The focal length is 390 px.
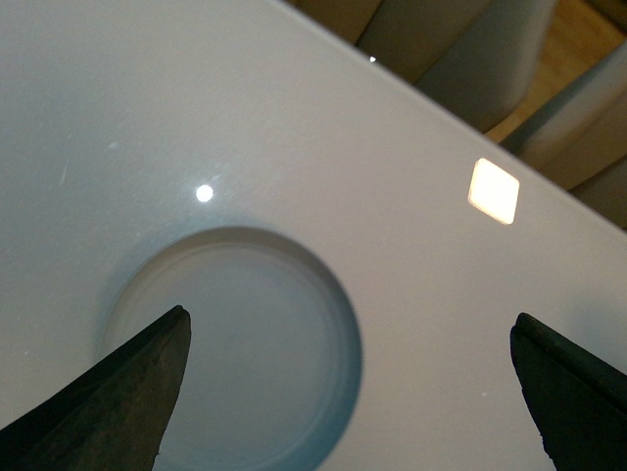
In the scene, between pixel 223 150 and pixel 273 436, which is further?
pixel 223 150

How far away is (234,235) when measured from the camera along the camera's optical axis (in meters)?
0.339

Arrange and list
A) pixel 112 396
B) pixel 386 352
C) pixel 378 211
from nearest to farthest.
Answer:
pixel 112 396 < pixel 386 352 < pixel 378 211

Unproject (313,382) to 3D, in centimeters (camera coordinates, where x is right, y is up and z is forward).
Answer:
(0.0, -11.8, 32.6)

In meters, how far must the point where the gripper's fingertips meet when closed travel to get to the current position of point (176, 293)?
0.235

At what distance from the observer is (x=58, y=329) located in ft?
0.902

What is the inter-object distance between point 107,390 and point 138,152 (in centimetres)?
31.6

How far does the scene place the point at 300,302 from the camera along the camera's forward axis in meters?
0.343

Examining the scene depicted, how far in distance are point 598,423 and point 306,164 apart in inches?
14.08

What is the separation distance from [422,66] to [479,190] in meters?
0.276

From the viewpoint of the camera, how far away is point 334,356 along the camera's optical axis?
342mm

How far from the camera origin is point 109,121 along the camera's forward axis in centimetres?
34.3

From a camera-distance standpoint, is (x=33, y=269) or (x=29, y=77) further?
(x=29, y=77)

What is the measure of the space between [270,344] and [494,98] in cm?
48.5

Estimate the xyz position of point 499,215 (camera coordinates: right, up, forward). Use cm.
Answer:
(23.6, 3.2, 49.3)

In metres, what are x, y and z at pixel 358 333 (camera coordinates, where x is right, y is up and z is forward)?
(0.041, -0.083, 0.355)

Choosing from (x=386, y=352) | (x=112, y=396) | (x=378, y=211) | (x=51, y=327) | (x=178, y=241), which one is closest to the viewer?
(x=112, y=396)

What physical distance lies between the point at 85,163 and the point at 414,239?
32.5cm

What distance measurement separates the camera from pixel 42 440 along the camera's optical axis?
59mm

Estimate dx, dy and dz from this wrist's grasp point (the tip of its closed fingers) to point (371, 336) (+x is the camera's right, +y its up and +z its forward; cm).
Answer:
(4.6, -6.8, 26.6)

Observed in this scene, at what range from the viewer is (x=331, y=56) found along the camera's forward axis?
472 mm

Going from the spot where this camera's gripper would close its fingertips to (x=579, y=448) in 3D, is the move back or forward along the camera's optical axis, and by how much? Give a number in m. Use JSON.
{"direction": "back", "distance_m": 0.024}

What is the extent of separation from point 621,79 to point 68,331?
0.718 meters

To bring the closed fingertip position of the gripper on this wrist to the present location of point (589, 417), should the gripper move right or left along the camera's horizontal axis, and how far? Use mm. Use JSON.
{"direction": "right", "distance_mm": 45}

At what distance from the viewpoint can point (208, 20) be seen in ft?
1.381

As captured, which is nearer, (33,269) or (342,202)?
(33,269)

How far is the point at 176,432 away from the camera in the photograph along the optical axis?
27.3 centimetres
